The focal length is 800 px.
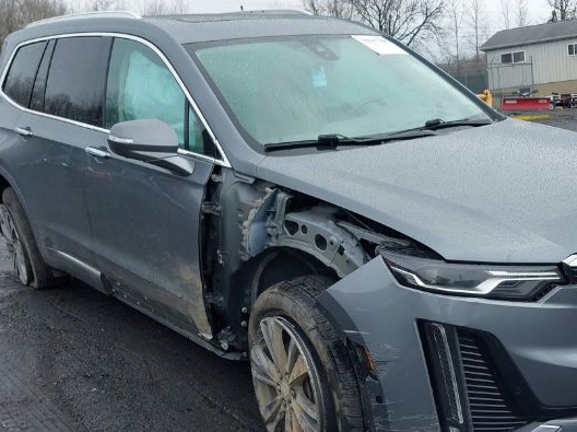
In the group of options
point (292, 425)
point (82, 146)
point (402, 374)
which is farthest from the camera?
point (82, 146)

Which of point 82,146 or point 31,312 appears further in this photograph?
point 31,312

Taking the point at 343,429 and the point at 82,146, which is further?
the point at 82,146

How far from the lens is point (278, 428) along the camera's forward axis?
3.52m

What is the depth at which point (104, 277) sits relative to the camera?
4942 millimetres

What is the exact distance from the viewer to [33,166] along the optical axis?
5.64 metres

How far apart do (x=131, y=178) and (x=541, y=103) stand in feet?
122

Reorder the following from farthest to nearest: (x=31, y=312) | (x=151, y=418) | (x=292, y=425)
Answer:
(x=31, y=312) > (x=151, y=418) > (x=292, y=425)

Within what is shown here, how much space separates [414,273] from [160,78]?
2.13 m

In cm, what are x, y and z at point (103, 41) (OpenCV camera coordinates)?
(-110, -104, 494)

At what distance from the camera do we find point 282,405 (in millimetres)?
3451

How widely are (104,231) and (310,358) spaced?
6.69 feet

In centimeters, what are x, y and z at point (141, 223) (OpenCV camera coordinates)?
(-78, 4, 433)

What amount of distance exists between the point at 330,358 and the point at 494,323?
69 cm

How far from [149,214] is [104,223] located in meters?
0.62

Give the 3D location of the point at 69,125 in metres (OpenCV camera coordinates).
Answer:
(-1.37, -0.56, 5.16)

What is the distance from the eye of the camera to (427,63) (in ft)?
16.4

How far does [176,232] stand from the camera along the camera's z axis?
13.1ft

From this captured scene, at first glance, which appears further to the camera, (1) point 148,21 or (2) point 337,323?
(1) point 148,21

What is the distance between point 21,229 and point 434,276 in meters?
4.36

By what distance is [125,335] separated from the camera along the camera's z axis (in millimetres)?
5487

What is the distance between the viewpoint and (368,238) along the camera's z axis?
2.99 m

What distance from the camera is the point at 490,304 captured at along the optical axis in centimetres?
264
